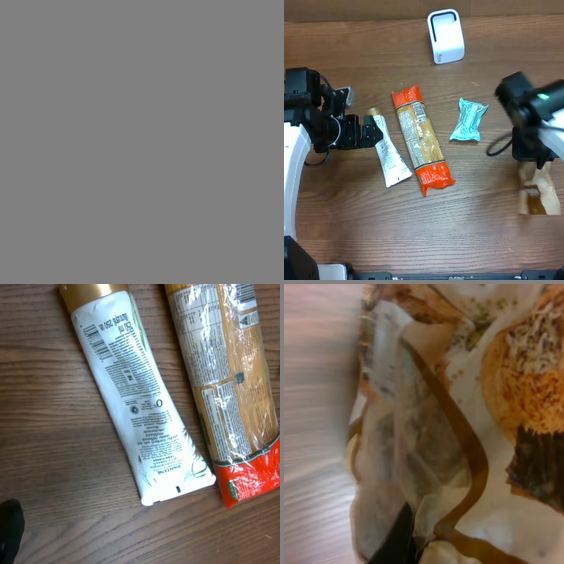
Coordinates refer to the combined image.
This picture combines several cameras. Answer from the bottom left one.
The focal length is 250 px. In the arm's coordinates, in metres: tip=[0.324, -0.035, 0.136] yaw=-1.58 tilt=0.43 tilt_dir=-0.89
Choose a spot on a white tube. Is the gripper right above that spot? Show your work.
White tube: pixel (135, 400)
Going straight down, the gripper lands at: (97, 432)
Gap right in the picture ≈ 0.026 m
Gap up in the picture ≈ 0.031 m
Picture right, in the arm's axes = (cos(yaw), sin(yaw)) = (cos(-1.58), sin(-1.58)) = (-0.009, -1.000)
Picture up, in the arm's axes = (-sin(yaw), cos(yaw)) = (1.000, -0.009)
Move = gap right × picture right + gap up × picture up = 0.026 × (-0.009, -1.000) + 0.031 × (1.000, -0.009) = (0.031, -0.026) m
New position = tip + move = (0.324, -0.035) + (0.031, -0.026) = (0.355, -0.061) m
Distance to move = √(0.031² + (-0.026)²) = 0.040 m
Lined up (within 0.02 m)? 0.040 ≥ 0.02, so no
